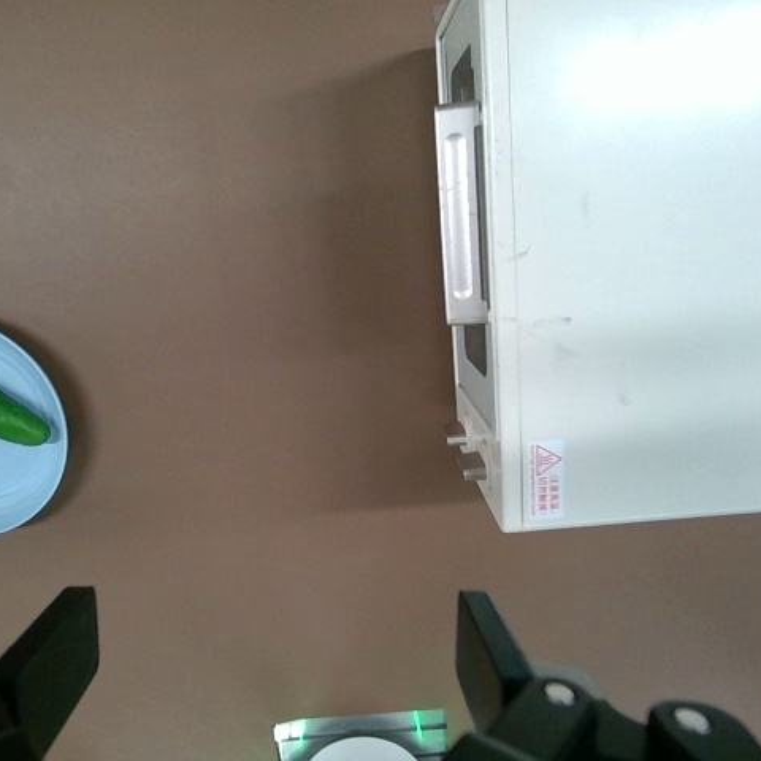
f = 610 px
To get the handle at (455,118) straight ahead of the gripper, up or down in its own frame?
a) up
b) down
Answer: a
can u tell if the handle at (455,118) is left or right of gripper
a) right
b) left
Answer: a
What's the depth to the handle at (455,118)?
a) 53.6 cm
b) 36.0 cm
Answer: b
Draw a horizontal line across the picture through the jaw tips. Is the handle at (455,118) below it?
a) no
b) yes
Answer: a
